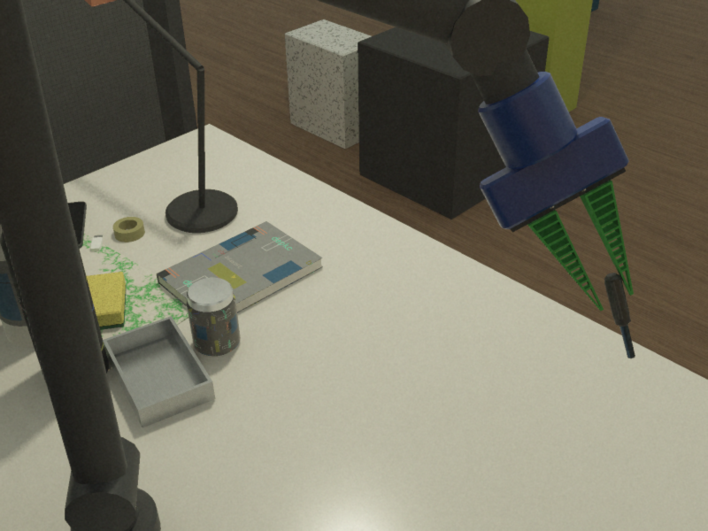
| the screwdriver near (619,309) camera depth | 85 centimetres |
| the book near (245,265) minus the jar near (212,317) depth | 19 centimetres |
| distance pixel (124,225) to the book near (245,265) | 27 centimetres |
| pixel (527,348) distance to camera | 121 centimetres |
| distance from camera to pixel (75,251) | 72 centimetres |
| camera distance difference pixel (124,225) vs pixel (11,123) | 84 centimetres |
